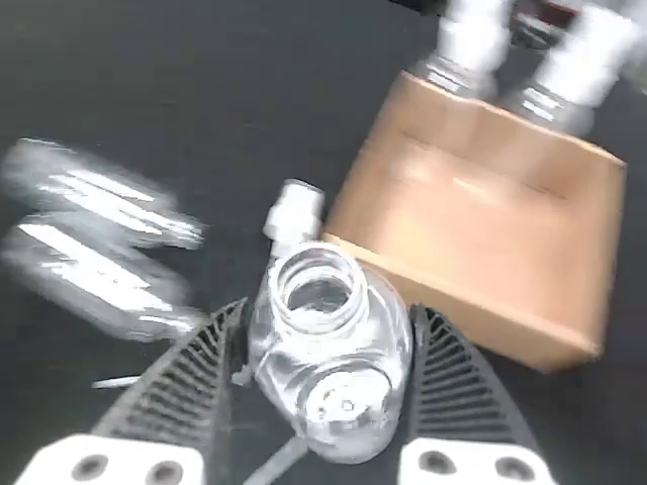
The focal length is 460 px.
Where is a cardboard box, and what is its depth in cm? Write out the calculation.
Position in the image: (516, 265)
Edge pixels: (351, 168), (613, 277)
Apparent size = sqrt((613 - 351)^2 + (277 - 168)^2) = 284 px
Real size: about 19.5 cm
Distance from the camera = focal length * real size / apparent size = 460 * 19.5 / 284 = 31.6 cm
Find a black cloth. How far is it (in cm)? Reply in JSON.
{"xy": [223, 98], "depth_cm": 34.3}
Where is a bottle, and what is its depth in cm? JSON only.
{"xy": [55, 177], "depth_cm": 30.4}
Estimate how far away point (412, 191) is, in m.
0.33
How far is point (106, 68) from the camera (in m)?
0.34
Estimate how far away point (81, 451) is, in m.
0.08
